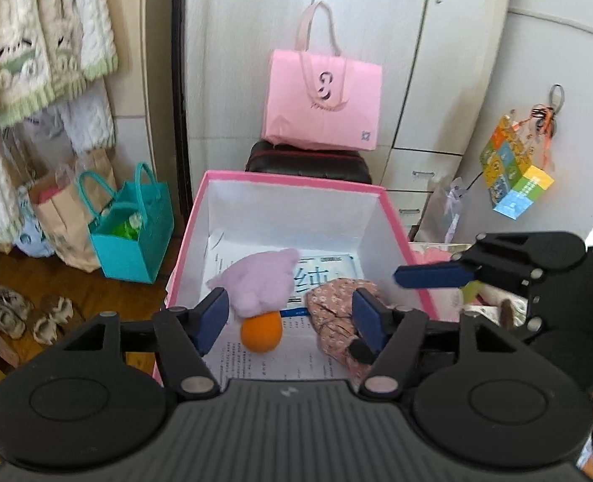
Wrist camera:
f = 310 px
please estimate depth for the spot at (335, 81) The depth is 77.1 cm.
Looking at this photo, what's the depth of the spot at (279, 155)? I'd estimate 84.8 cm.
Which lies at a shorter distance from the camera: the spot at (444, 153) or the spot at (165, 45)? The spot at (165, 45) is closer to the camera.
